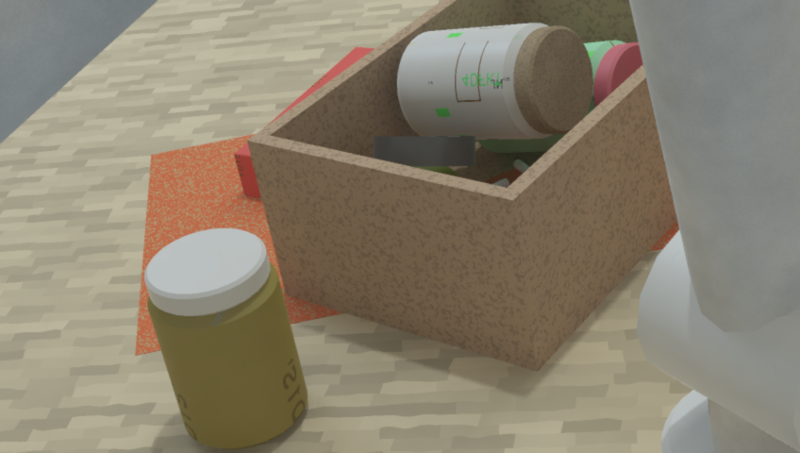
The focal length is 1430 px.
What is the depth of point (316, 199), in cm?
89.1
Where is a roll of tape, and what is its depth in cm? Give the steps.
Pixel: (425, 150)
Opposite edges: (374, 151), (475, 151)
Span in the image = 475 − 374 = 101 px
Physical span ≈ 6.4 cm
Depth = focal length × physical span / span in the image = 1430 × 6.4 / 101 = 90.6 cm
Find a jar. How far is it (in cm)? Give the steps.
Pixel: (225, 338)
Opposite edges: (162, 355), (289, 323)
Span in the image = √((289 − 162)² + (355 − 323)²) = 131 px
Physical span ≈ 7.4 cm
Depth = focal length × physical span / span in the image = 1430 × 7.4 / 131 = 80.8 cm
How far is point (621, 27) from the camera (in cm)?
104.7
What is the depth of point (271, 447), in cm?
83.1
